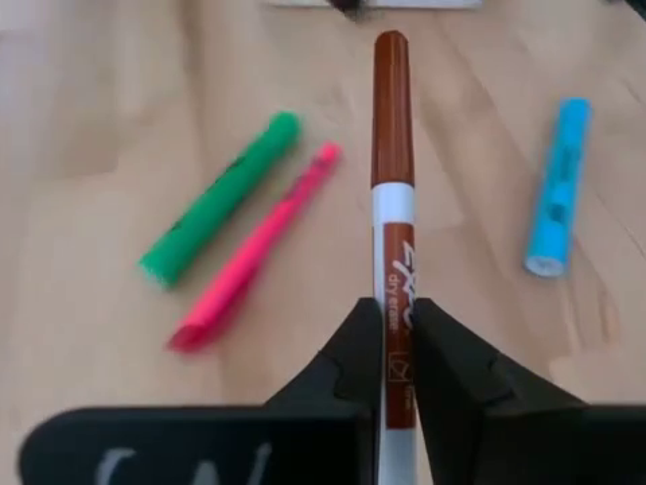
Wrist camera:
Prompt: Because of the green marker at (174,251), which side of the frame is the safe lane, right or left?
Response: right

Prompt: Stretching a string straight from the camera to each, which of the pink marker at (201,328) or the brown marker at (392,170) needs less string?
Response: the brown marker

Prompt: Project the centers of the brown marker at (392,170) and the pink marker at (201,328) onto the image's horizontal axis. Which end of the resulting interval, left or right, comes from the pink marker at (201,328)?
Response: left

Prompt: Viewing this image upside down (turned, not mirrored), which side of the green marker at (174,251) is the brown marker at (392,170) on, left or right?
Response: left

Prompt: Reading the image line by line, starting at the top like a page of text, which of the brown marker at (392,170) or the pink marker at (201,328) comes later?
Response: the pink marker

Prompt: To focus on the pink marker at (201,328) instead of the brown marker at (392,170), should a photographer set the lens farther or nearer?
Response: farther

